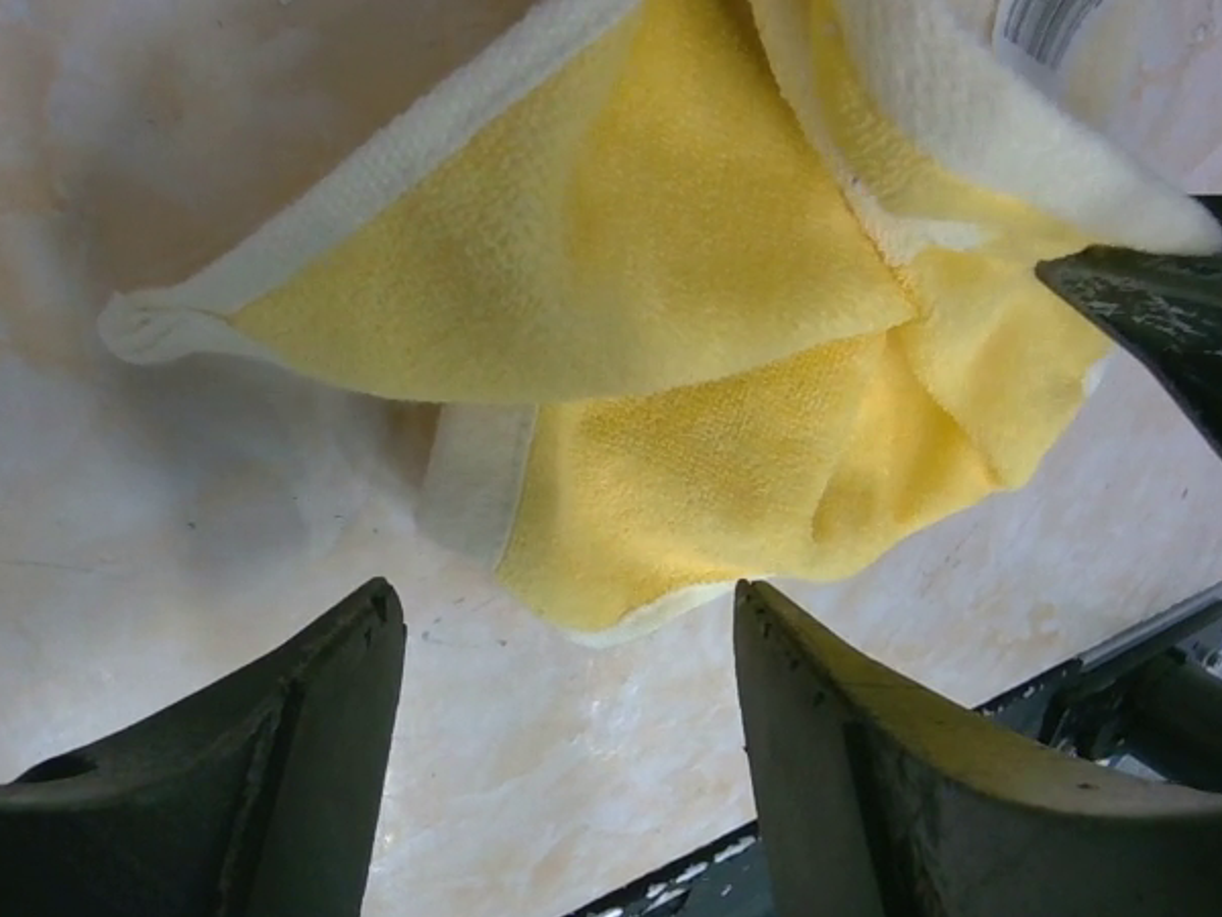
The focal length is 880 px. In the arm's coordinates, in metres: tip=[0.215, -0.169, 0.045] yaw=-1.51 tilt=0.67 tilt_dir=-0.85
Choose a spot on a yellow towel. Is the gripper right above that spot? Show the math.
Yellow towel: at (675, 249)
Spot straight below the gripper: (521, 562)
Offset right in the image ≈ 0.024 m
Offset up in the image ≈ 0.056 m
Image right, in the arm's axes = (cos(yaw), sin(yaw)) = (cos(-1.51), sin(-1.51)) = (0.061, -0.998)
Image up, in the arm's axes = (-sin(yaw), cos(yaw)) = (0.998, 0.061)
Move = offset right × image right + offset up × image up = 0.024 × (0.061, -0.998) + 0.056 × (0.998, 0.061) = (0.057, -0.021) m
Target = tip + move = (0.215, -0.169) + (0.057, -0.021) = (0.272, -0.190) m
Length of the move = √(0.057² + (-0.021)²) = 0.061 m
Lined up (within 0.02 m)? 0.061 ≥ 0.02, so no
